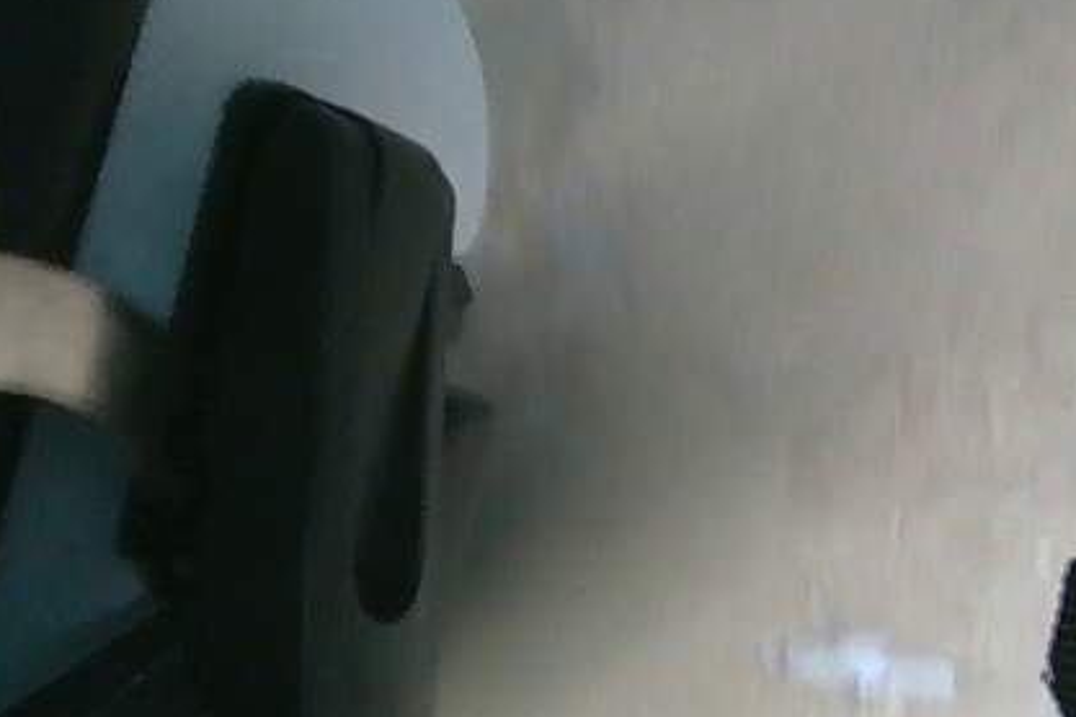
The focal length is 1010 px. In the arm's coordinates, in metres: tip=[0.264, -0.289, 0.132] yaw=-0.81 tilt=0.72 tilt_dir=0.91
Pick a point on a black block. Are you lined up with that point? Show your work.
Black block: at (313, 426)
Spot straight below the gripper: (736, 567)
Gap right in the picture ~ -0.024 m
Gap up in the picture ~ 0.016 m
Picture right, in the arm's axes = (cos(yaw), sin(yaw)) = (cos(-0.81), sin(-0.81)) = (0.689, -0.724)
Picture up, in the arm's axes = (-sin(yaw), cos(yaw)) = (0.724, 0.689)
Move = gap right * picture right + gap up * picture up = -0.024 * (0.689, -0.724) + 0.016 * (0.724, 0.689) = (-0.005, 0.028) m
Goal = tip + move = (0.264, -0.289) + (-0.005, 0.028) = (0.259, -0.261) m
Distance to move = sqrt((-0.005)**2 + 0.028**2) = 0.028 m
Lined up (within 0.02 m)? 0.028 >= 0.02, so no
